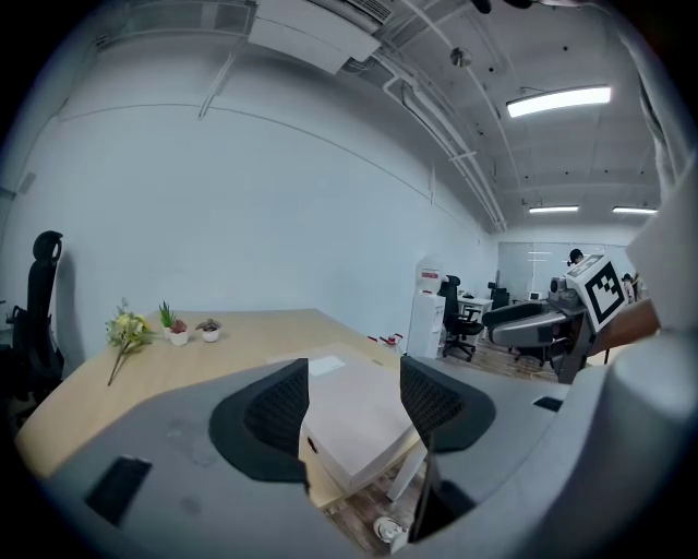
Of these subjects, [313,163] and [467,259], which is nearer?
[313,163]

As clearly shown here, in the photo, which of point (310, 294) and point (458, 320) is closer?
point (310, 294)

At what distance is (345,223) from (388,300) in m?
0.880

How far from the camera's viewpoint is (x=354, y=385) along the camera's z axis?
0.948ft

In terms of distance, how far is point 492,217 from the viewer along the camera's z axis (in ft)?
10.695

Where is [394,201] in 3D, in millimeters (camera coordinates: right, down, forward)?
(444, -812, 1622)

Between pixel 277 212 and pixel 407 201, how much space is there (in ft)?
4.699

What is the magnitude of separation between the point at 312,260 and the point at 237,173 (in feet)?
2.546

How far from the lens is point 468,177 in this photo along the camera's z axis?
209.2 cm

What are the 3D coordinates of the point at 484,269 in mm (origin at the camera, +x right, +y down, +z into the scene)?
(3839, -264, 4027)

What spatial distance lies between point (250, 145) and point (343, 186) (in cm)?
75.7

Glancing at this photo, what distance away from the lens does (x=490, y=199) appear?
2.562 m

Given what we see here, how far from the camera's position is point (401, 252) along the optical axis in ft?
5.662

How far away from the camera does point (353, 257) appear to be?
1368mm

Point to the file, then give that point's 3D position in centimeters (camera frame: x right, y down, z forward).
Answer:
(354,411), at (0.4, 21.3, 22.2)

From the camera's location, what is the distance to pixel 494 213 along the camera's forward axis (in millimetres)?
3058

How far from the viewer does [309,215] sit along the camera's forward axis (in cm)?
112.1

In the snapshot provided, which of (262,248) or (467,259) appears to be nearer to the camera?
(262,248)
